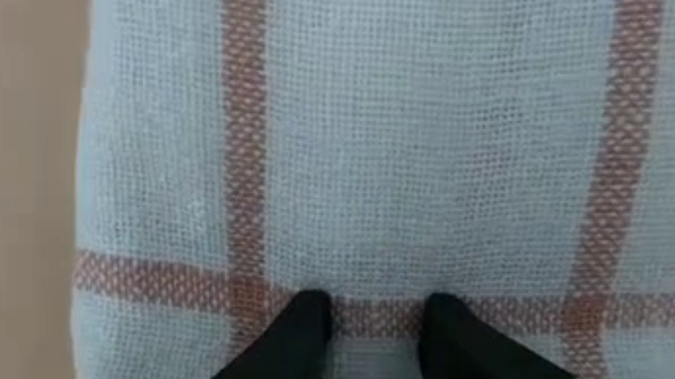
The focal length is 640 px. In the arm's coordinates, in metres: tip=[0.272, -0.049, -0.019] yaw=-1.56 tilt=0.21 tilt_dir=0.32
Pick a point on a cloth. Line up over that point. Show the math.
Cloth: at (429, 57)
Where the gripper would land: (378, 337)
Gap right in the picture ~ 0.008 m
Gap up in the picture ~ 0.047 m
Picture right, in the arm's axes = (cos(yaw), sin(yaw)) = (cos(-1.56), sin(-1.56)) = (0.011, -1.000)
Picture up, in the arm's axes = (-sin(yaw), cos(yaw)) = (1.000, 0.011)
Move = gap right * picture right + gap up * picture up = 0.008 * (0.011, -1.000) + 0.047 * (1.000, 0.011) = (0.047, -0.007) m
Target = tip + move = (0.272, -0.049) + (0.047, -0.007) = (0.319, -0.056) m
Distance to move = sqrt(0.047**2 + (-0.007)**2) = 0.048 m
Lined up to begin with (within 0.02 m)? 0.048 >= 0.02, so no
